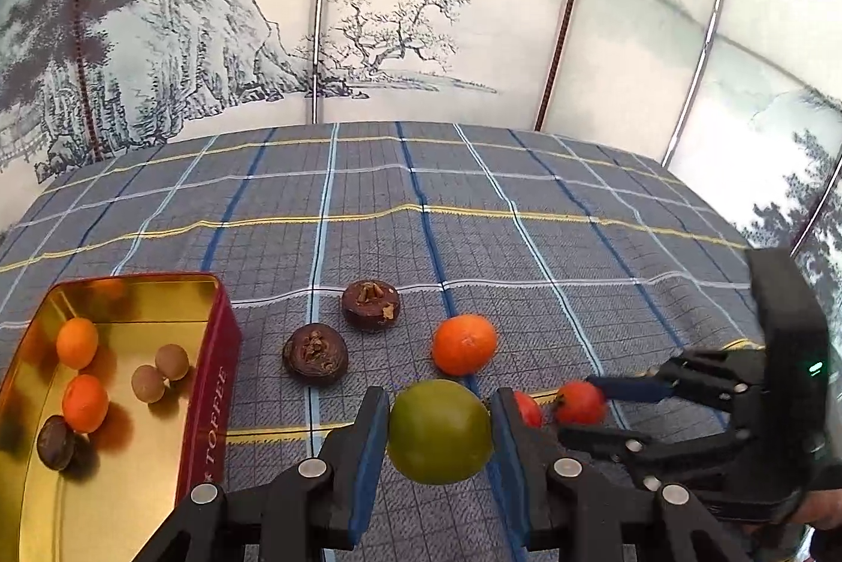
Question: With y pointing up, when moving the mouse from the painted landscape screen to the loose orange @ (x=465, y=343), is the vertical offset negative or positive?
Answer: Negative.

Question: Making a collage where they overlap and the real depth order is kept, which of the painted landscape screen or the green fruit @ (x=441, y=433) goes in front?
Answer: The green fruit.

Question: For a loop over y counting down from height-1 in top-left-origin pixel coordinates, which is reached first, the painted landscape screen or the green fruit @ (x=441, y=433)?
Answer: The green fruit.

